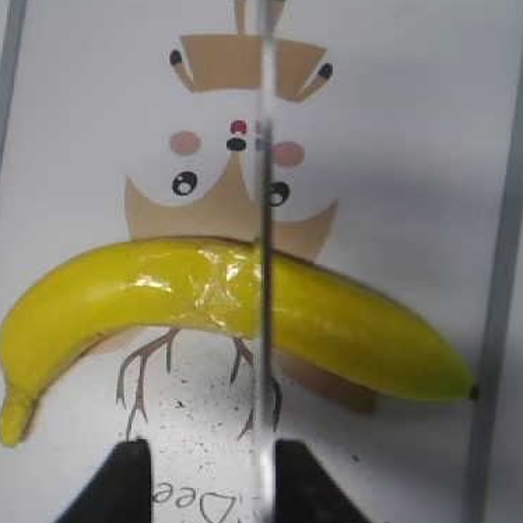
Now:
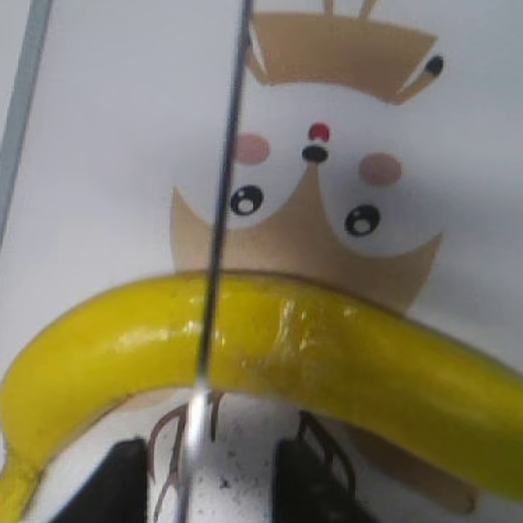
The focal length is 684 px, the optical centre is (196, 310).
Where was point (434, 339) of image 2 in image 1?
[326, 277]
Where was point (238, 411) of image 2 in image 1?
[187, 348]
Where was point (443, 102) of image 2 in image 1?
[332, 99]
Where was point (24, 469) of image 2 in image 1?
[21, 397]
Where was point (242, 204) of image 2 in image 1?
[181, 186]
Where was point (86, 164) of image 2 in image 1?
[57, 160]
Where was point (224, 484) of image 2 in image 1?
[179, 405]
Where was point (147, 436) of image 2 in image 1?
[117, 372]
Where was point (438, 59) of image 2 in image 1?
[328, 66]
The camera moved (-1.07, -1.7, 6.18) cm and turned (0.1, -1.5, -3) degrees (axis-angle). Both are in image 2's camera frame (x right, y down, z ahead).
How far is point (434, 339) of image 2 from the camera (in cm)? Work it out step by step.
In image 1: (326, 277)
Lens distortion: small
Corrected for the turn = (326, 277) rotated by (-0.1, 1.5, 3) degrees = (346, 285)
Parallax in x = 346 - 434 = -88 px
Pixels from centre = 346 - 196 = 150 px
Depth = (focal length * move right - pixels from centre * move ahead) / parallax = (684 * (-1.07) - 150 * 6.18) / (-88) = (-731.88 - 927) / (-88) = -1658.88 / (-88) = 18.9 cm
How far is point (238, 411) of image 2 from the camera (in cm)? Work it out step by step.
In image 1: (187, 348)
Lens distortion: small
Corrected for the turn = (187, 348) rotated by (-0.1, 1.5, 3) degrees = (203, 349)
Parallax in y = 349 - 411 = -62 px
Pixels from centre = 349 - 310 = 39 px
Depth = (focal length * move down - pixels from centre * move ahead) / parallax = (684 * (-1.7) - 39 * 6.18) / (-62) = (-1162.8 - 241.02) / (-62) = -1403.82 / (-62) = 22.6 cm
